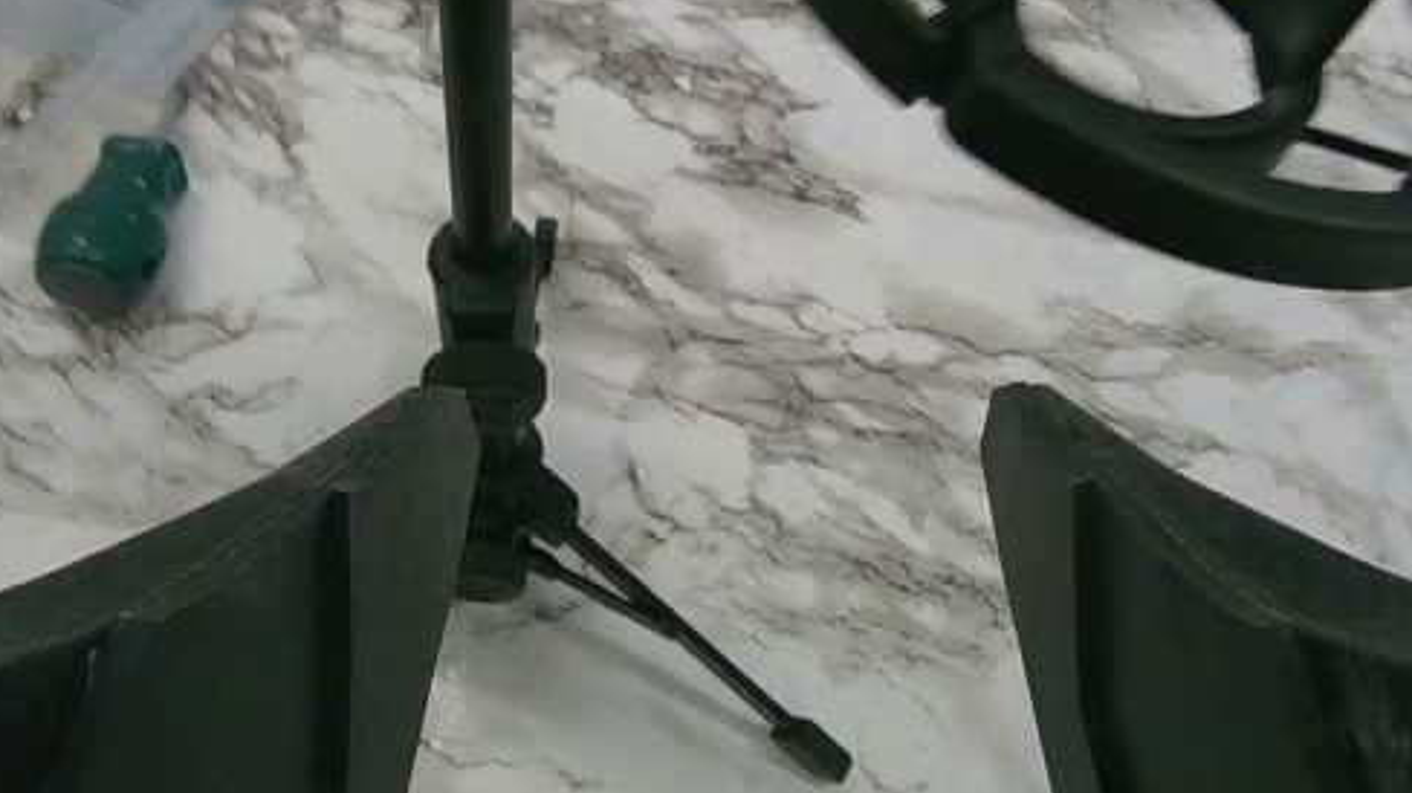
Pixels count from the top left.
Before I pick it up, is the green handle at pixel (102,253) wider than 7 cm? no
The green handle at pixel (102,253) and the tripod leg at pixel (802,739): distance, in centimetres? I'd say 24.5 cm.
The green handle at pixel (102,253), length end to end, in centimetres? Around 6.1 cm, longest side.
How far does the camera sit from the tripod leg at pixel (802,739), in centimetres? Looks like 30.9 cm.
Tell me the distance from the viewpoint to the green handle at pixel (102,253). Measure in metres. 0.330 m or so.
